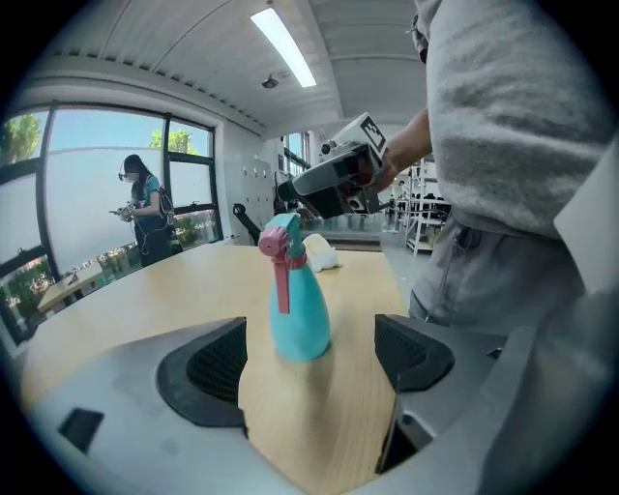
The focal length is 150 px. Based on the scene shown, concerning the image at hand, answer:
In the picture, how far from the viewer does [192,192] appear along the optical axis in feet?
6.262

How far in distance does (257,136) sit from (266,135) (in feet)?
0.723

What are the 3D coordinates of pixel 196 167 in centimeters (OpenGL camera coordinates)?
(-194.3, 131.6, -188.3)

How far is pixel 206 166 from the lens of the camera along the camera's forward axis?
204.9 cm

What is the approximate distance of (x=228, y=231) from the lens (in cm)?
247.8

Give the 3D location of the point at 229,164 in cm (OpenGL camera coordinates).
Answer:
(-144.2, 141.2, -213.2)

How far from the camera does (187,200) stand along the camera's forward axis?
183.3 cm

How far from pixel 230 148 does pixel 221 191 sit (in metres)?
0.843

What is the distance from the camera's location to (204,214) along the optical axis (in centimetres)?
219.6

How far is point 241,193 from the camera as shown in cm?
221.9

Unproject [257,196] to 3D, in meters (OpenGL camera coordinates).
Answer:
(-1.028, 0.922, -2.538)

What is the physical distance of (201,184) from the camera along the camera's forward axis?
2034 mm

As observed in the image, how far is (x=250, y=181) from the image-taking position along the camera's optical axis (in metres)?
2.316

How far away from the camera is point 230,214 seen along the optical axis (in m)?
2.374

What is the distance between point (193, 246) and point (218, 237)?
0.491m

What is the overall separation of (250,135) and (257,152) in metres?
0.404

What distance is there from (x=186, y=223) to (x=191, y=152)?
121.2cm
